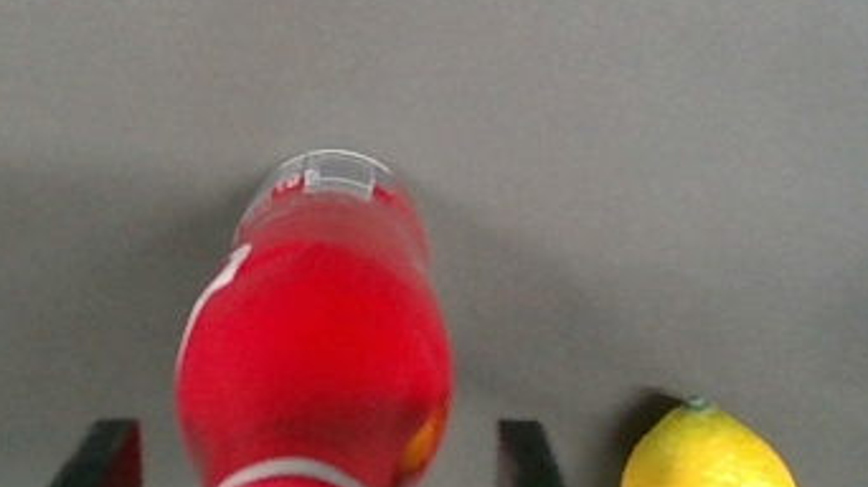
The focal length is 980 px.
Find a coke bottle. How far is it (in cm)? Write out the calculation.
Location: (313, 384)
Opposite edges: (183, 439), (436, 451)
Size in pixels = √((436 − 183)² + (451 − 439)²) = 253 px
Physical size ≈ 4.1 cm
Depth = focal length × physical size / size in pixels = 980 × 4.1 / 253 = 15.9 cm
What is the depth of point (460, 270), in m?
0.289
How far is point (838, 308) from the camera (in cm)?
29.4
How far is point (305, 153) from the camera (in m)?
0.284
